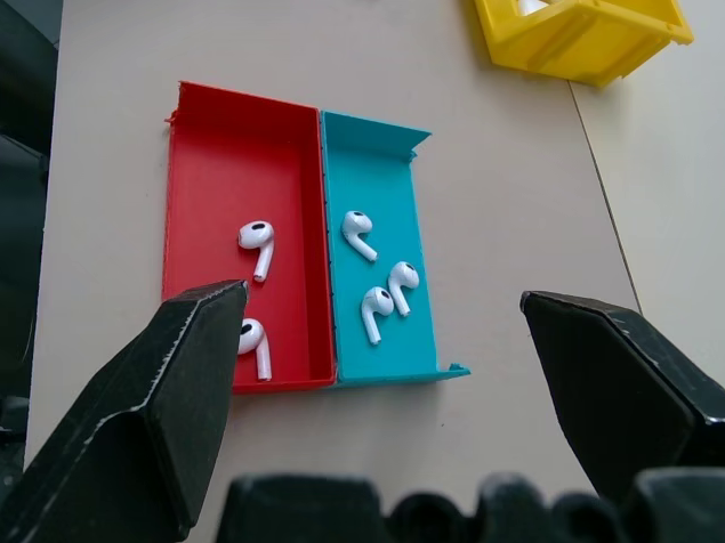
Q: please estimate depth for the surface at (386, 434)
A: 230 mm
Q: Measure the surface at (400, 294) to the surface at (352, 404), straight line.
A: 66 mm
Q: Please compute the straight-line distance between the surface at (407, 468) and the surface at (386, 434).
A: 20 mm
